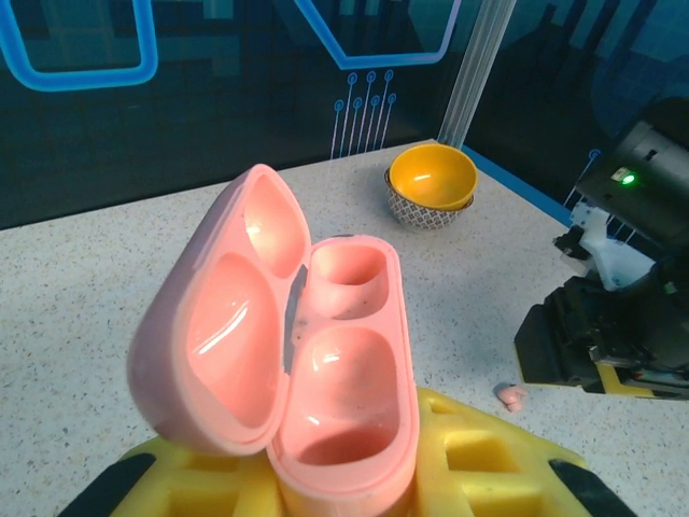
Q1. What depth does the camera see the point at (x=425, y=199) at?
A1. I'd estimate 22.4 in.

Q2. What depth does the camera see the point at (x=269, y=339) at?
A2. I'd estimate 2.5 in.

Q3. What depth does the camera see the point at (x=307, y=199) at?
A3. I'd estimate 23.1 in.

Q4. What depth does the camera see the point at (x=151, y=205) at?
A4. I'd estimate 20.6 in.

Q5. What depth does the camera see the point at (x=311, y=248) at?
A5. I'd estimate 3.5 in.

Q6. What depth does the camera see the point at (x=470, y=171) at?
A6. I'd estimate 21.3 in.

